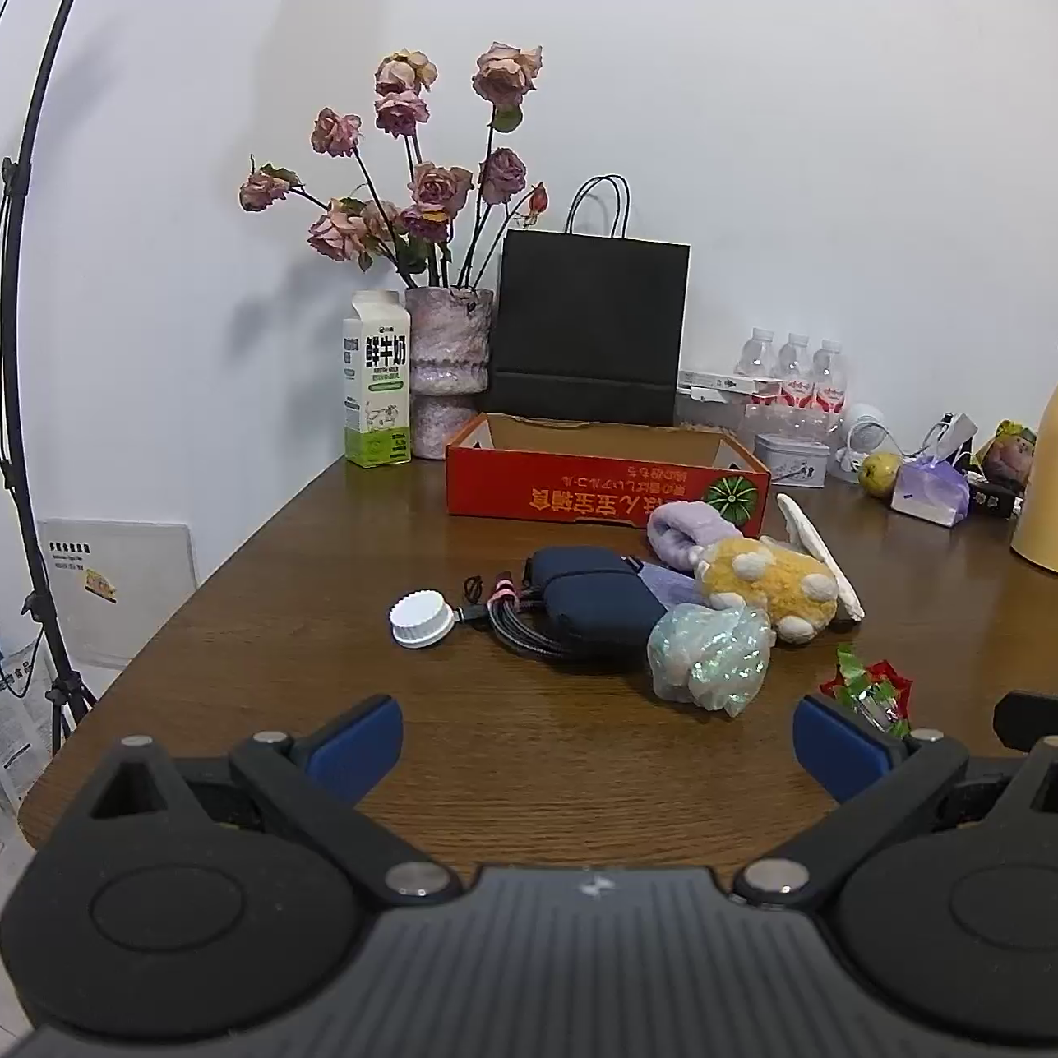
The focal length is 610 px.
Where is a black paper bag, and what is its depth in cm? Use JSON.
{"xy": [590, 330], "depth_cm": 78.6}
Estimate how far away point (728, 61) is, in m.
0.737
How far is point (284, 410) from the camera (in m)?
0.879
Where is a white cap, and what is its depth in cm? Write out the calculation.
Pixel: (419, 619)
Endpoints: (390, 632), (451, 606)
Apparent size = √((451 - 390)² + (632 - 606)²) = 66 px
Physical size ≈ 4.2 cm
Distance = focal length · physical size / apparent size = 610 · 4.2 / 66 = 38.8 cm
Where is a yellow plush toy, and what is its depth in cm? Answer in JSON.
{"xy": [771, 584], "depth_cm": 39.7}
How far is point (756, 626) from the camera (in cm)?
32.4
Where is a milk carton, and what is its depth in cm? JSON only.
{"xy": [376, 383], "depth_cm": 73.3}
